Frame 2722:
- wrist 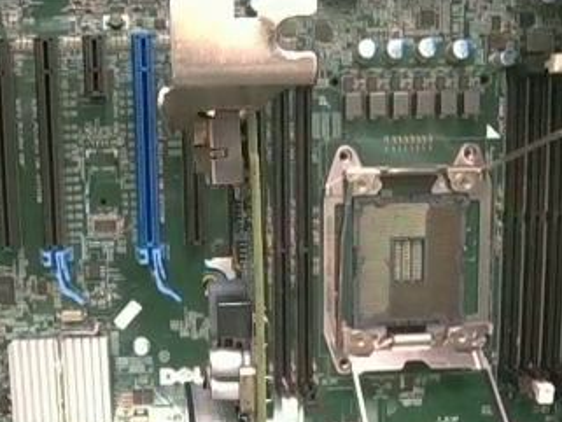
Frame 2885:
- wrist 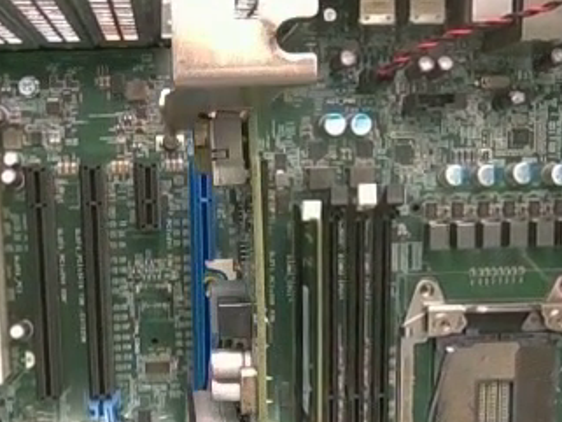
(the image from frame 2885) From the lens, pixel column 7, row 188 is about 25 centimetres away.
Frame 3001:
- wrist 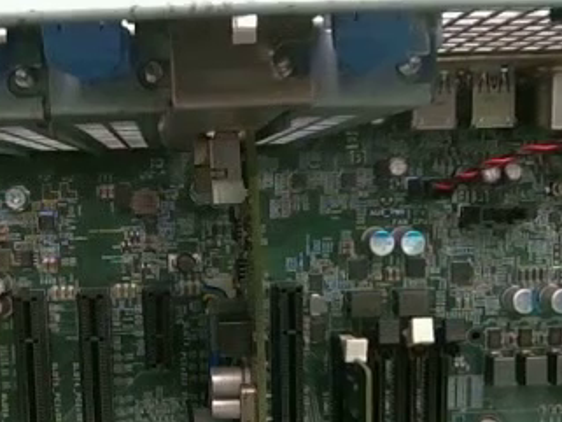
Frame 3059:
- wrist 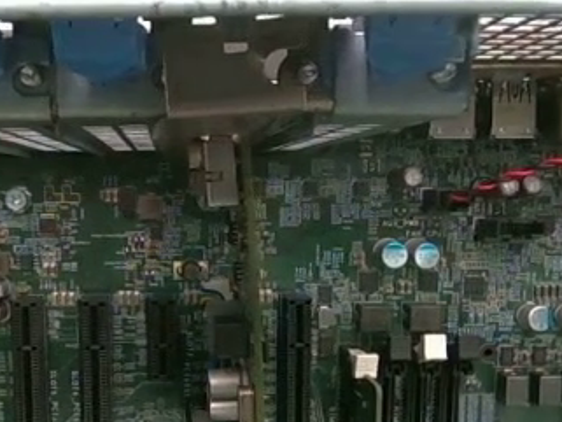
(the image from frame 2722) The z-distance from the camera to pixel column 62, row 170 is 29 centimetres.
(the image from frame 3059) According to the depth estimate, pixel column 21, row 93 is 10 centimetres from the camera.
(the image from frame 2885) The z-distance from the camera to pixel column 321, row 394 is 27 centimetres.
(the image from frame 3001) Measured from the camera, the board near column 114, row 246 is 22 centimetres away.
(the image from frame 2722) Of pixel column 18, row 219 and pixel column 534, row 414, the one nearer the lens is pixel column 18, row 219.
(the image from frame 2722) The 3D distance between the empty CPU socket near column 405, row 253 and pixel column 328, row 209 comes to 4 centimetres.
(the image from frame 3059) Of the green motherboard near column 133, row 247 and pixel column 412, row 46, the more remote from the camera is the green motherboard near column 133, row 247.
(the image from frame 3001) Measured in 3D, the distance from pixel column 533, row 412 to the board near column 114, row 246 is 15 centimetres.
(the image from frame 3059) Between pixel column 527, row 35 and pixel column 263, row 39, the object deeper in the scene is pixel column 527, row 35.
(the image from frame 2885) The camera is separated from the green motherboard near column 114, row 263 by 26 centimetres.
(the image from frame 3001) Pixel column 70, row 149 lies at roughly 20 centimetres from the camera.
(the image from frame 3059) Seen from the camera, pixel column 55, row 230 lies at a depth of 20 centimetres.
